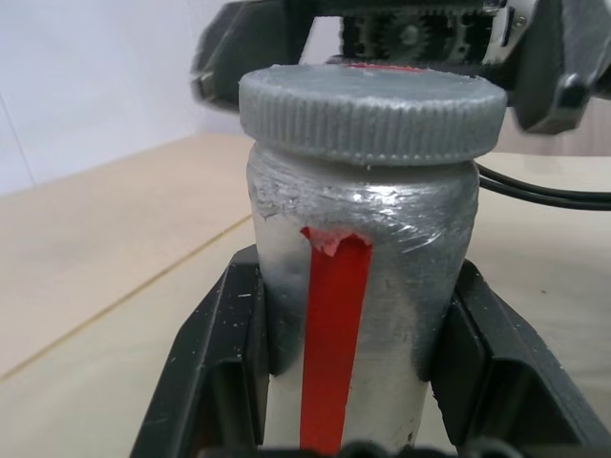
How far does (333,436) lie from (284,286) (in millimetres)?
33

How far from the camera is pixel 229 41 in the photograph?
77mm

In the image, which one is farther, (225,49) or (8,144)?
(8,144)

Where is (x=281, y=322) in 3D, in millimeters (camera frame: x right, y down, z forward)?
(-5, 18, 73)

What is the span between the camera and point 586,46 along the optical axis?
0.217 feet

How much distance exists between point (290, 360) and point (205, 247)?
0.30m

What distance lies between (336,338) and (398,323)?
0.01 meters

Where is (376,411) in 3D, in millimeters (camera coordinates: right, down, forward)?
(14, 37, 76)

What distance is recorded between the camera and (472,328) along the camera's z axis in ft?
0.21

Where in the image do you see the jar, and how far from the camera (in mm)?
(357, 315), 62 mm

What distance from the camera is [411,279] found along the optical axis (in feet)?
0.20

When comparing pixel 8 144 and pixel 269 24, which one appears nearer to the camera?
pixel 269 24

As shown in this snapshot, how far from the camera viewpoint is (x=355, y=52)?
0.12 meters

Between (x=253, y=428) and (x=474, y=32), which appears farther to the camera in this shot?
(x=474, y=32)

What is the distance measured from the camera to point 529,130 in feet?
0.24

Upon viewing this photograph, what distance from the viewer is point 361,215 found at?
5.7 centimetres

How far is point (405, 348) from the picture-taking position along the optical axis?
6.9 cm
